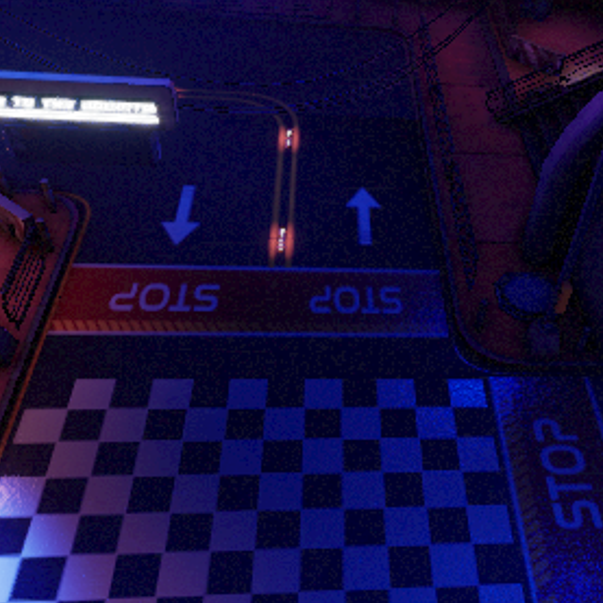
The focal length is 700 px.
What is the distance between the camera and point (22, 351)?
18326 millimetres

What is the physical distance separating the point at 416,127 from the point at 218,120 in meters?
7.26

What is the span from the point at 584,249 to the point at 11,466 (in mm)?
15401

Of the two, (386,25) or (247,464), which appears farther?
(386,25)

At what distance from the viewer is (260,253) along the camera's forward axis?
21.2 metres

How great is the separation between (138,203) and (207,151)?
352 centimetres

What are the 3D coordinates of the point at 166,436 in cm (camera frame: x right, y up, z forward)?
(-297, -317, 1657)

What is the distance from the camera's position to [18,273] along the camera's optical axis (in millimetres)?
20384

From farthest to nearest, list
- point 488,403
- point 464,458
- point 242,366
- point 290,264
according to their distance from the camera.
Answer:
point 290,264, point 242,366, point 488,403, point 464,458

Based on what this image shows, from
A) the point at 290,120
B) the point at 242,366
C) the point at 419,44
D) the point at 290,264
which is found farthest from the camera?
the point at 419,44

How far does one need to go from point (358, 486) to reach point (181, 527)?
382 centimetres

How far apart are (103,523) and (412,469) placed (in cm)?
668

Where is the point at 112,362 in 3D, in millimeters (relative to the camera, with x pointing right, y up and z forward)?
(-4536, -1591, 18240)

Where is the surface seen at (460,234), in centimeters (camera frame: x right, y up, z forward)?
(508, 207, 2144)

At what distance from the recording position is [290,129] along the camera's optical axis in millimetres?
25932

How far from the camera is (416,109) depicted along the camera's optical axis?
27.2 m

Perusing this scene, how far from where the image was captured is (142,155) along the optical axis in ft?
45.7

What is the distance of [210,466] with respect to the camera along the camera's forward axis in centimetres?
1593

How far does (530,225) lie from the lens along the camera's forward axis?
20004 mm

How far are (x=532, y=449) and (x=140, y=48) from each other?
23.2 meters

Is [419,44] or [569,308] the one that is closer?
[569,308]

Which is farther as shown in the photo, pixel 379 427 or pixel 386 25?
pixel 386 25

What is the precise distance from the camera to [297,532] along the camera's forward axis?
48.2ft
